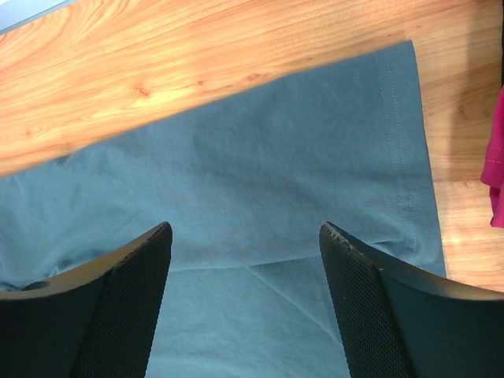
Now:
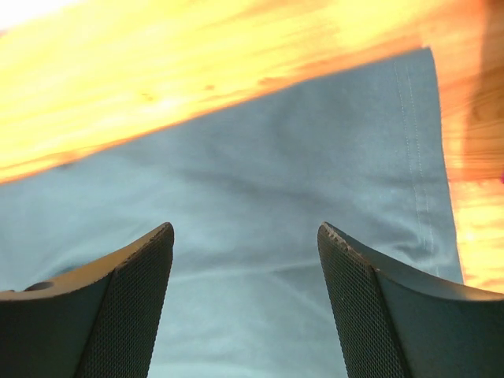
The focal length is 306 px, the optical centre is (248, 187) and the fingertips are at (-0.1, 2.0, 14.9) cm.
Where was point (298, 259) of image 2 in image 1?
[279, 254]
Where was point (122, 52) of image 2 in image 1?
[118, 47]
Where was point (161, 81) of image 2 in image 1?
[154, 76]
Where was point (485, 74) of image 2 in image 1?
[471, 72]
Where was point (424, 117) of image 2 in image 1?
[405, 112]
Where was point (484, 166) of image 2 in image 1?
[470, 166]
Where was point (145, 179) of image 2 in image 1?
[137, 171]
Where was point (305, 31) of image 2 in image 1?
[292, 28]
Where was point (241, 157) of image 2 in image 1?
[227, 150]
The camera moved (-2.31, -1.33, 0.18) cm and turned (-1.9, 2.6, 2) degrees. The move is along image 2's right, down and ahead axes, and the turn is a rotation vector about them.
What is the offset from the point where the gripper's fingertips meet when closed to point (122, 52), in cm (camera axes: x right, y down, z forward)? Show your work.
Same point in image 1: (118, 47)
Lens distortion: small
Corrected for the turn = (118, 47) rotated by (1.9, -2.6, -2) degrees = (94, 36)
Shift in x = 94 - 122 = -28 px
Pixels from centre = 94 - 248 = -154 px
Depth = (focal length × move right - pixels from centre × move ahead) / shift = (306 × (-2.31) - (-154) × 0.18) / (-28) = (-706.86 - (-27.72)) / (-28) = -679.14 / (-28) = 24.3 cm
Right of the camera ≈ -10.1 cm
Down from the camera ≈ -10.8 cm
From the fingertips = (right, down, depth) - fingertips = (-10.1, -10.8, 24.3) - (-0.1, 2.0, 14.9) = (-10.0, -12.8, 9.4) cm
If I closed now, would that point be between the fingertips? no
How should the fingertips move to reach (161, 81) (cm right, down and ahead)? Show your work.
Same point in image 1: (154, 76)
Lens distortion: small
Corrected for the turn = (154, 76) rotated by (1.9, -2.6, -2) degrees = (133, 66)
Shift in x = 133 - 161 = -28 px
Pixels from centre = 133 - 248 = -115 px
Depth = (focal length × move right - pixels from centre × move ahead) / shift = (306 × (-2.31) - (-115) × 0.18) / (-28) = (-706.86 - (-20.7)) / (-28) = -686.16 / (-28) = 24.5 cm
Right of the camera = (x - centre x) × depth / focal length = (161 - 248) × 24.5 / 306 = -7.0 cm
Down from the camera = (y - centre y) × depth / focal length = (81 - 187) × 24.5 / 306 = -8.5 cm
From the fingertips = (right, down, depth) - fingertips = (-7.0, -8.5, 24.5) - (-0.1, 2.0, 14.9) = (-6.9, -10.5, 9.6) cm
If I closed now, would that point be between the fingertips? no
